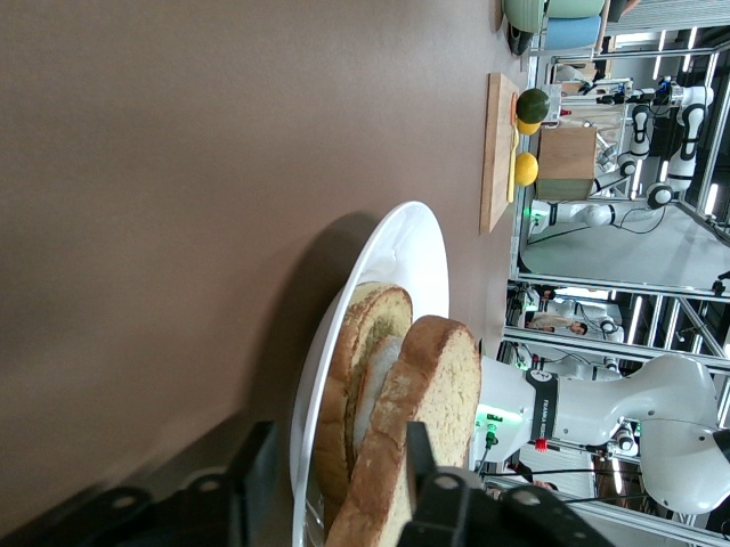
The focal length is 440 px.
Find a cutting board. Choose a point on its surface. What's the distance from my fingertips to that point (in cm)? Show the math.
Where the fingertips would meet: at (341, 445), depth ≈ 16.4 cm
Cutting board: at (497, 131), depth ≈ 66.6 cm
Ahead = object depth − fingertip depth = 66.6 − 16.4 = 50.2 cm
Right of the fingertips ≈ 20.6 cm
Down from the fingertips ≈ -28.5 cm
Distance = √(ahead² + right² + down²) = √(50.2² + 20.6² + (-28.5)²) = 61.3 cm
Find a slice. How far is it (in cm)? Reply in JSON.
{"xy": [431, 386], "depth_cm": 19.1}
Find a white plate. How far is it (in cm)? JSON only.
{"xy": [404, 253], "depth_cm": 25.8}
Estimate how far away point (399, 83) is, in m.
0.284
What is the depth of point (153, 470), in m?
0.125
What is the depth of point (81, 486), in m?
0.105
